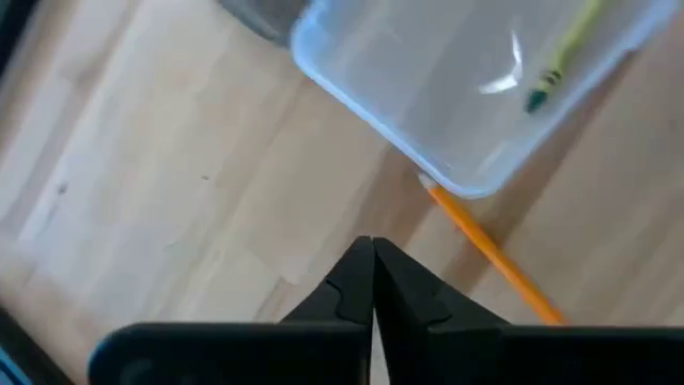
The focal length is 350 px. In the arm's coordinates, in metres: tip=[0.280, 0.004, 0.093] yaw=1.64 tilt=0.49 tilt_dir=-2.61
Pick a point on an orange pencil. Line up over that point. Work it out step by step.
Orange pencil: at (492, 251)
Where the gripper would land: (401, 242)
Offset right in the picture ≈ 0.050 m
Offset up in the picture ≈ -0.004 m
Picture right, in the arm's axes = (cos(yaw), sin(yaw)) = (cos(1.64), sin(1.64)) = (-0.069, 0.998)
Picture up, in the arm's axes = (-sin(yaw), cos(yaw)) = (-0.998, -0.069)
Move = offset right × picture right + offset up × picture up = 0.050 × (-0.069, 0.998) + (-0.004) × (-0.998, -0.069) = (0.001, 0.050) m
New position = tip + move = (0.280, 0.004) + (0.001, 0.050) = (0.281, 0.054) m
Distance to move = √(0.001² + 0.050²) = 0.050 m
Lined up before moving (within 0.02 m)? 0.050 ≥ 0.02, so no
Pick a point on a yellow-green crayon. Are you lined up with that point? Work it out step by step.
Yellow-green crayon: at (560, 56)
Where the gripper would land: (401, 242)
Offset right in the picture ≈ 0.086 m
Offset up in the picture ≈ 0.098 m
Picture right, in the arm's axes = (cos(yaw), sin(yaw)) = (cos(1.64), sin(1.64)) = (-0.069, 0.998)
Picture up, in the arm's axes = (-sin(yaw), cos(yaw)) = (-0.998, -0.069)
Move = offset right × picture right + offset up × picture up = 0.086 × (-0.069, 0.998) + 0.098 × (-0.998, -0.069) = (-0.104, 0.079) m
New position = tip + move = (0.280, 0.004) + (-0.104, 0.079) = (0.176, 0.083) m
Distance to move = √((-0.104)² + 0.079²) = 0.131 m
Lined up (within 0.02 m)? 0.131 ≥ 0.02, so no
